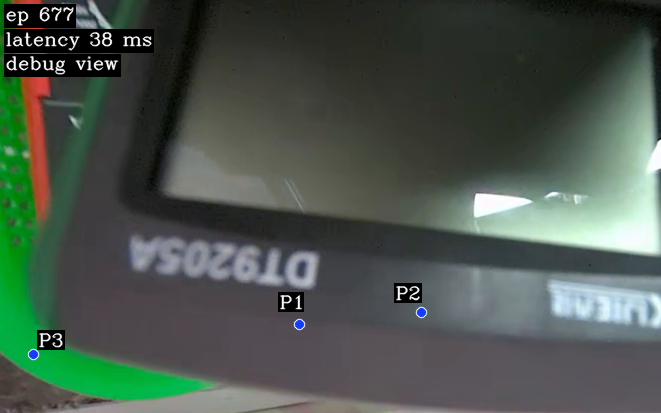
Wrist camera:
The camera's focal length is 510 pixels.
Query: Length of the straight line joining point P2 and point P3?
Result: It comes to 23 cm.
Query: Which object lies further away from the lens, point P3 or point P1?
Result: Point P3 sits farther back.
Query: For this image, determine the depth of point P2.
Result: Somewhere near 5 cm.
